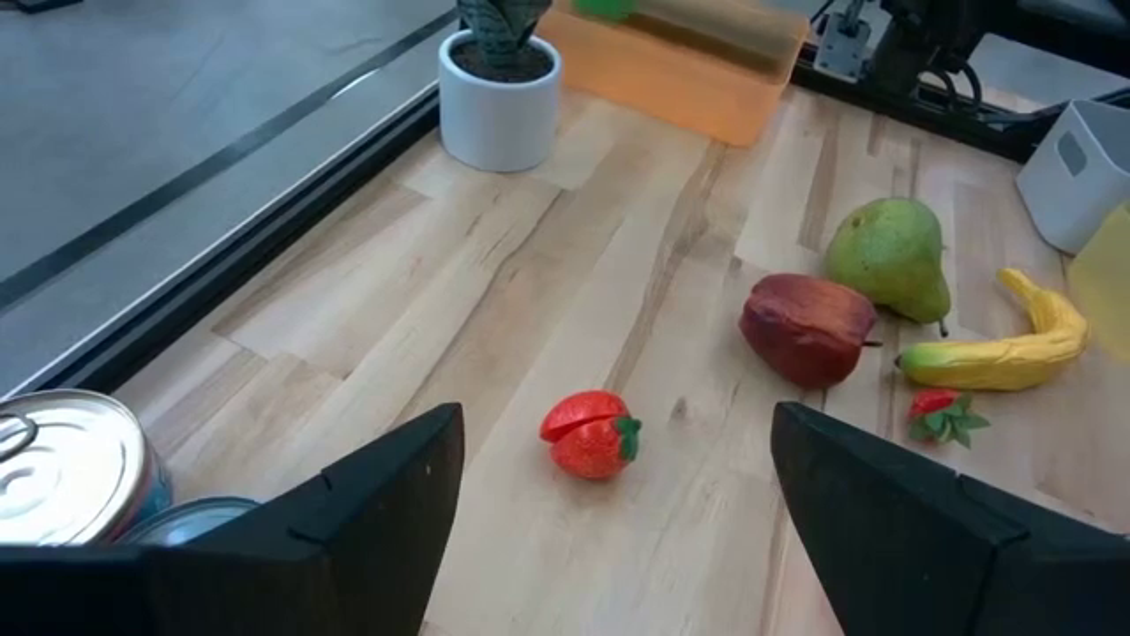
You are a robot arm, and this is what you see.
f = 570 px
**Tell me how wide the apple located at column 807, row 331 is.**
7.3 cm.

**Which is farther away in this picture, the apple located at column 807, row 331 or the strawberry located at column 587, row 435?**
The apple.

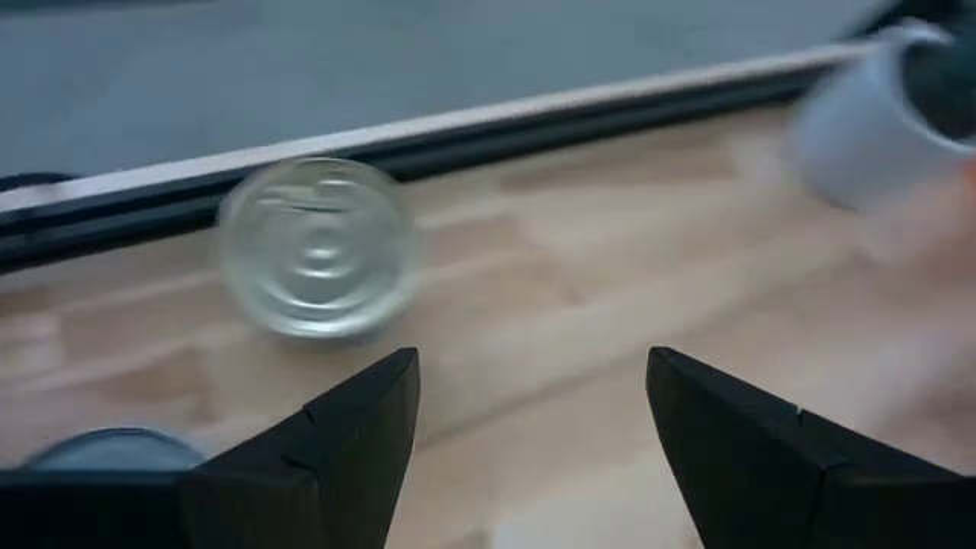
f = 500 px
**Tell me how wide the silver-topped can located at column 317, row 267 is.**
8.3 cm.

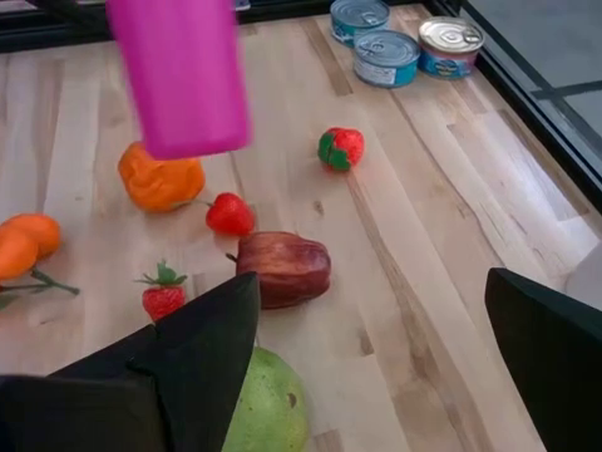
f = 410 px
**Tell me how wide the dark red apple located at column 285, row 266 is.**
7.1 cm.

